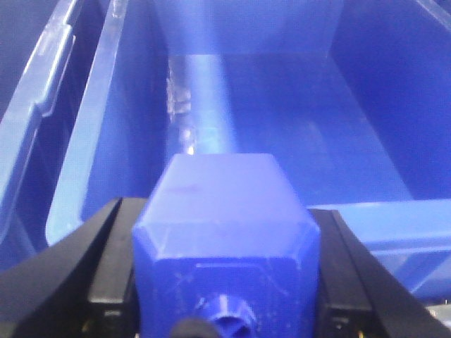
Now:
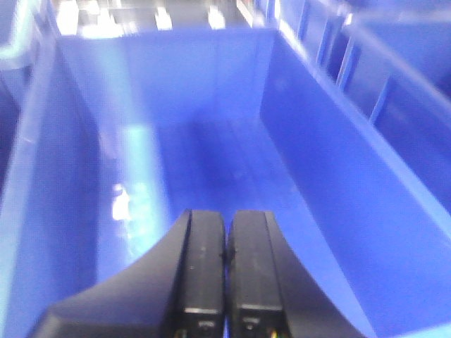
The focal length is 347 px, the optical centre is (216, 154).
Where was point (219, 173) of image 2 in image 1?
[284, 99]
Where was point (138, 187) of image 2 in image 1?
[203, 104]
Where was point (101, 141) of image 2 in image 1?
[169, 62]
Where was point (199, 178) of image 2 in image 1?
[263, 102]
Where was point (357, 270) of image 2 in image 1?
[429, 191]
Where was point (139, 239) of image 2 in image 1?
[204, 145]
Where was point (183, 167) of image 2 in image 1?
[248, 91]
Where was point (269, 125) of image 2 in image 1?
[340, 59]
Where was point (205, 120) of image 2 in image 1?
[272, 51]
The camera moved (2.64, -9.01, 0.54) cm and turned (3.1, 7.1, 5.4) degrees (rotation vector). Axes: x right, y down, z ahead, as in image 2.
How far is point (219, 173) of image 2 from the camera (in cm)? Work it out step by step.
Match in image 1: (284, 99)
Lens distortion: small
With the camera's turn undone = (284, 99) rotated by (-3.1, -7.1, -5.4) degrees = (235, 115)
Shift in y = 115 − 173 = -58 px
Pixels from centre = 115 − 154 = -39 px
Depth = (focal length × move down − pixels from centre × move ahead) ÷ shift = (347 × (-9.01) − (-39) × 0.54) ÷ (-58) = (-3126.47 − (-21.06)) ÷ (-58) = -3105.41 ÷ (-58) = 53.5 cm
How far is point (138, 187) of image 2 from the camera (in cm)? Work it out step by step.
Match in image 1: (203, 104)
Lens distortion: small
With the camera's turn undone = (203, 104) rotated by (-3.1, -7.1, -5.4) degrees = (156, 126)
Shift in y = 126 − 187 = -61 px
Pixels from centre = 126 − 154 = -28 px
Depth = (focal length × move down − pixels from centre × move ahead) ÷ shift = (347 × (-9.01) − (-28) × 0.54) ÷ (-61) = (-3126.47 − (-15.12)) ÷ (-61) = -3111.35 ÷ (-61) = 51.0 cm
